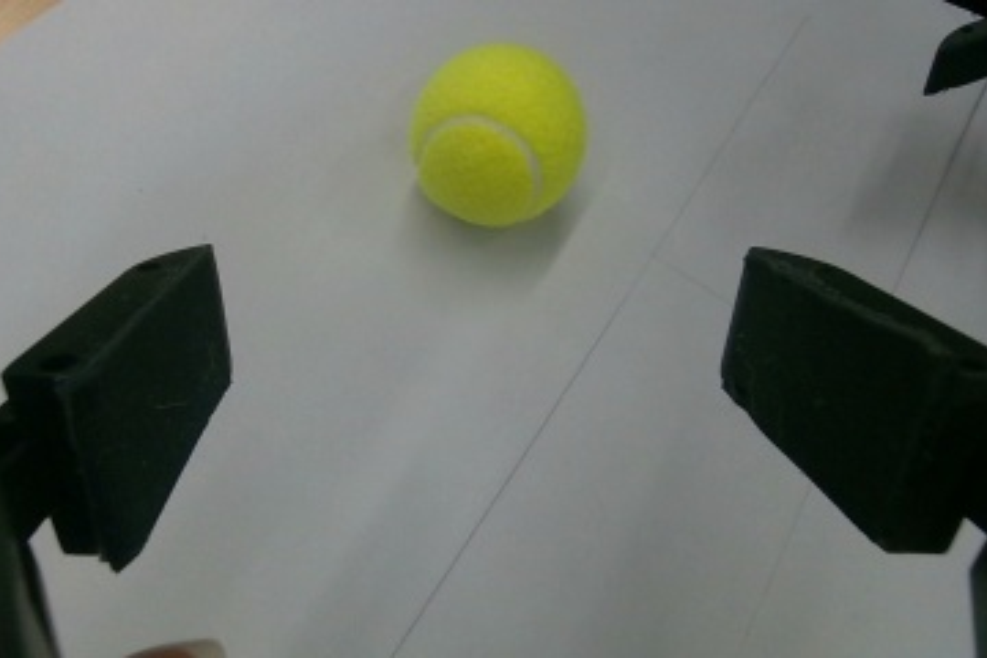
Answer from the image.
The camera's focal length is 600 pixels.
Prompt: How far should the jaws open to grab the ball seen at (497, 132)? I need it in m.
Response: 0.061 m.

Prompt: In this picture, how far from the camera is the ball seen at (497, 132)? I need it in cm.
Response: 19.7 cm.

